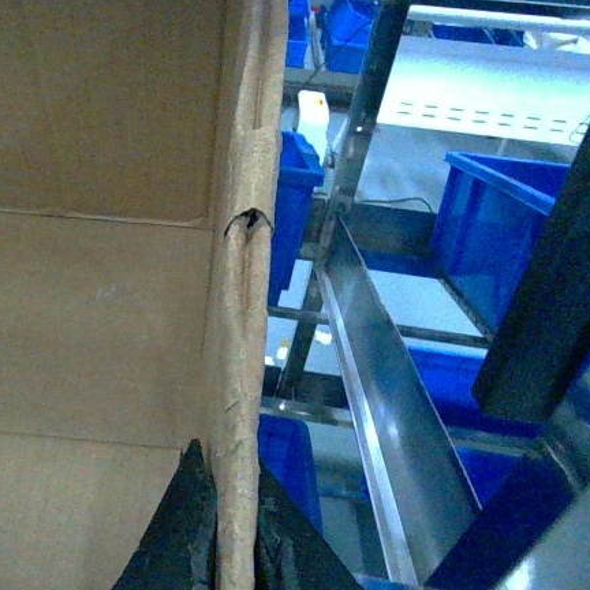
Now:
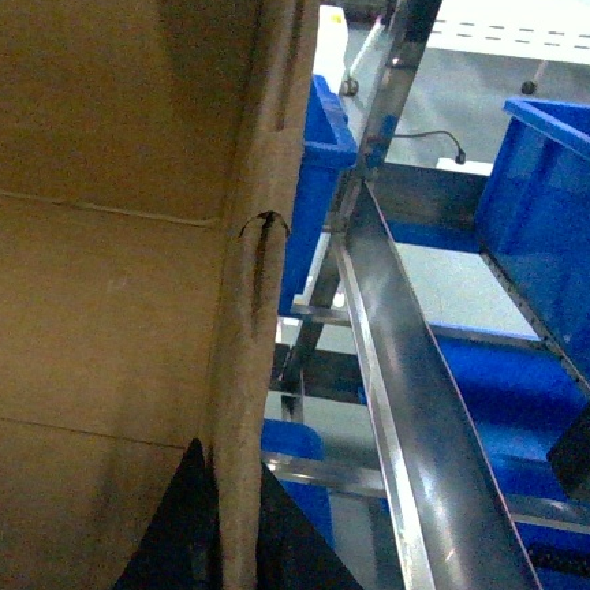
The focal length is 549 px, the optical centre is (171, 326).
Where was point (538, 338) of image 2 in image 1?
[480, 334]
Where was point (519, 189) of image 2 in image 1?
[458, 222]
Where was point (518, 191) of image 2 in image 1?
[457, 224]
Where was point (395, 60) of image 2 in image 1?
[359, 128]
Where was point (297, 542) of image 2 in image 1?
on the gripper
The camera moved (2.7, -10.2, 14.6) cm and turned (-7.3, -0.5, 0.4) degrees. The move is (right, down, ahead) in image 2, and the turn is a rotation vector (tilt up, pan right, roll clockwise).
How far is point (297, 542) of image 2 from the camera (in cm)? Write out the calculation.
In image 1: it moves with the camera, so can't triangulate
Depth by eye ~ 6.9 cm
